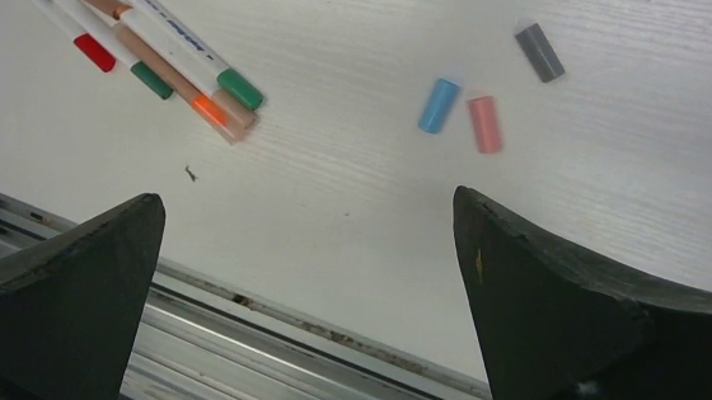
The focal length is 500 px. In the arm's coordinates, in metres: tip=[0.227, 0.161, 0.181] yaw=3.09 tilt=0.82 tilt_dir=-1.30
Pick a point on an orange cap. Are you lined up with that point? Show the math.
Orange cap: pixel (215, 111)
Where the gripper would land, going straight down: (403, 140)
Offset right in the picture ≈ -0.121 m
Offset up in the picture ≈ 0.017 m
Picture right, in the arm's axes = (cos(yaw), sin(yaw)) = (cos(3.09), sin(3.09)) = (-0.999, 0.052)
Picture up, in the arm's axes = (-sin(yaw), cos(yaw)) = (-0.052, -0.999)
Move = offset right × picture right + offset up × picture up = -0.121 × (-0.999, 0.052) + 0.017 × (-0.052, -0.999) = (0.120, -0.023) m
Target = tip + move = (0.227, 0.161) + (0.120, -0.023) = (0.347, 0.138) m
Distance to move = √(0.120² + (-0.023)²) = 0.122 m
Lined up (within 0.02 m)? 0.122 ≥ 0.02, so no
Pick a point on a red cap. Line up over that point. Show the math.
Red cap: pixel (94, 53)
Where the gripper would land, going straight down: (403, 140)
Offset right in the picture ≈ -0.220 m
Offset up in the picture ≈ 0.058 m
Picture right, in the arm's axes = (cos(yaw), sin(yaw)) = (cos(3.09), sin(3.09)) = (-0.999, 0.052)
Picture up, in the arm's axes = (-sin(yaw), cos(yaw)) = (-0.052, -0.999)
Move = offset right × picture right + offset up × picture up = -0.220 × (-0.999, 0.052) + 0.058 × (-0.052, -0.999) = (0.217, -0.069) m
Target = tip + move = (0.227, 0.161) + (0.217, -0.069) = (0.444, 0.092) m
Distance to move = √(0.217² + (-0.069)²) = 0.228 m
Lined up to begin with (within 0.02 m)? 0.228 ≥ 0.02, so no
